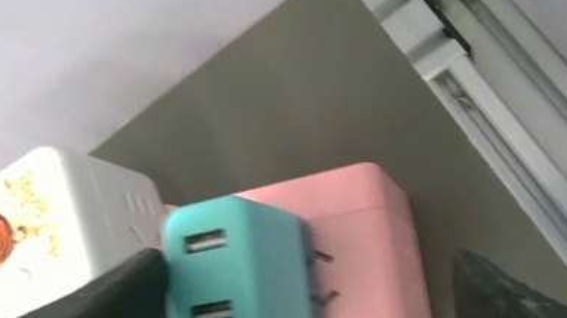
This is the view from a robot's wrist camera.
Q: Putting the teal plug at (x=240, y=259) and the pink socket cube at (x=372, y=286) in a lunchbox without changing their sideways order in the image, on which side does the pink socket cube at (x=372, y=286) end up: right or left?
[A] right
[B] left
A: A
Q: For an observer opposite the camera and looking at it, does the pink socket cube at (x=372, y=286) appear to the right of the teal plug?
[A] no
[B] yes
A: A
